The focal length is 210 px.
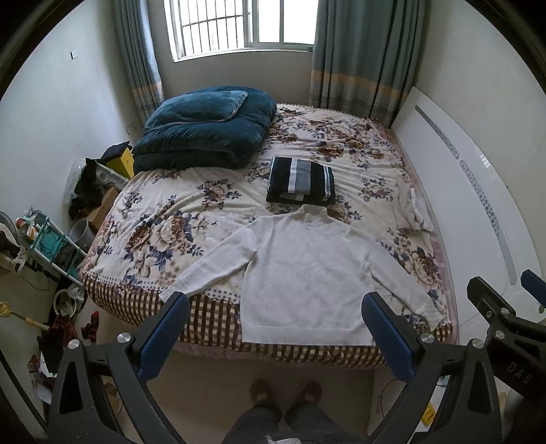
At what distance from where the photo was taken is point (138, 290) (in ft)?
2.14

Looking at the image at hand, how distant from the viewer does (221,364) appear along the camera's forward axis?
0.92 m

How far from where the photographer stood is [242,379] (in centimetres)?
87.5

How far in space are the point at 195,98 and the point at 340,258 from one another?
1248 mm

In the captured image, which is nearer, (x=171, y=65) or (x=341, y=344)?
(x=341, y=344)

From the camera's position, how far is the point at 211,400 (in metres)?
0.80

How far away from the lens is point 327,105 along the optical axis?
1.60 metres

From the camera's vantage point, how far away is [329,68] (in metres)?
1.29

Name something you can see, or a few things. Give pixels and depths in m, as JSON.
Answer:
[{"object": "folded striped garment", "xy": [300, 179], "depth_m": 0.925}, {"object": "teal quilt", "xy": [205, 133], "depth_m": 0.938}, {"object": "bed", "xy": [164, 219], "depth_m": 0.873}]

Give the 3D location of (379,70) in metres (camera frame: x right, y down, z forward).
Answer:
(0.854, -1.330, 1.197)

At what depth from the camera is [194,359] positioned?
0.93 metres

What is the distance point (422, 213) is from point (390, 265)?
377 millimetres

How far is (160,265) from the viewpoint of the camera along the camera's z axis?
733 millimetres

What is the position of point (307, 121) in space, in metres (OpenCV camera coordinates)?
(0.219, -0.781, 1.342)

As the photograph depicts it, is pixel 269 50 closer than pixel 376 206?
No

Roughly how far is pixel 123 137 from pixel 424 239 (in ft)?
8.74

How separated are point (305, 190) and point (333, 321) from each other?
54.8cm

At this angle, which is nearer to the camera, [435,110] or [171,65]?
[435,110]
